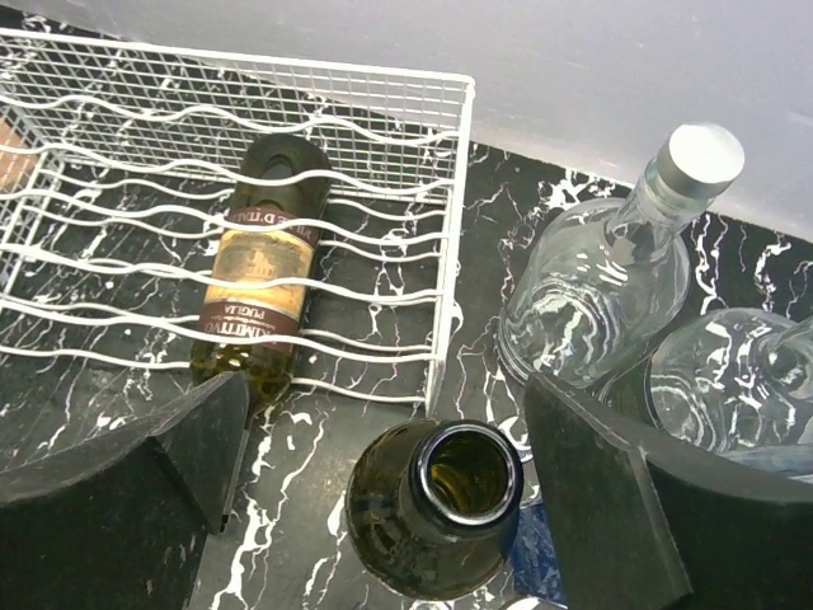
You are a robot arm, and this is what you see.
Which of the gripper's sides, left or right, faces away from the wine bottle near (269,254) from the wrist camera's view?
right
Would sliding the silver cap near (699,158) a little leftward in the image bring it nearer to the wine bottle near (269,254)?
yes
Suppose the gripper picks items starting from the bottom of the frame and working up. Which of the wine bottle near (269,254) or the silver cap near (699,158) does it pick first?
the wine bottle
